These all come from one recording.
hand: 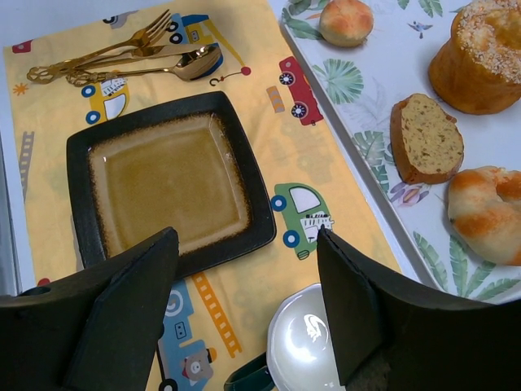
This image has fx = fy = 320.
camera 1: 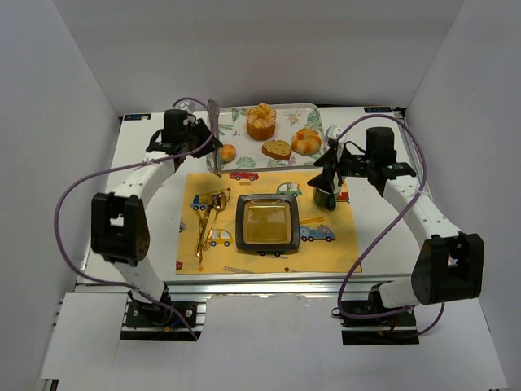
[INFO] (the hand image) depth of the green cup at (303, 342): 0.304 m
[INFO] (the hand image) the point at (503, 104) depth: 0.371 m
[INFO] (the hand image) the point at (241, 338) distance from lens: 0.315 m
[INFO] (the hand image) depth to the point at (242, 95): 0.402 m
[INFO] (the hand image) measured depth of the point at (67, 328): 0.060 m
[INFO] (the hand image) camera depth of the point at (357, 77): 0.407 m
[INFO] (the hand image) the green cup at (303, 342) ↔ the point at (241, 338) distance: 0.061 m
